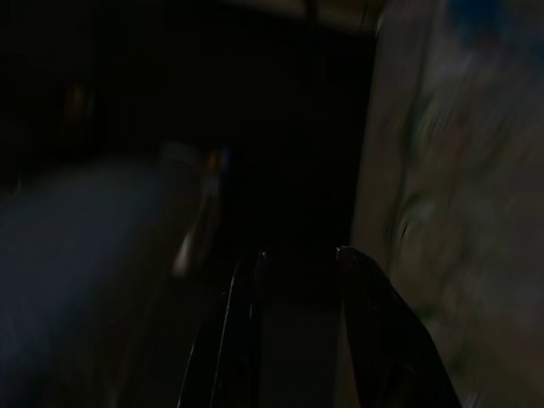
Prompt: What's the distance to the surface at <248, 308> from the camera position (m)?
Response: 0.078 metres

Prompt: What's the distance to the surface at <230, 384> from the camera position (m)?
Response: 0.065 metres

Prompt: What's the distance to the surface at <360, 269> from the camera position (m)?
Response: 0.092 metres

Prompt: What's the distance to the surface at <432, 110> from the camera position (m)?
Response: 0.211 metres

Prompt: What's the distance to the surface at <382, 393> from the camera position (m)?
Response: 0.069 metres

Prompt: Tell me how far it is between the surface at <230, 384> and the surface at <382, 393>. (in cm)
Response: 3.1 centimetres

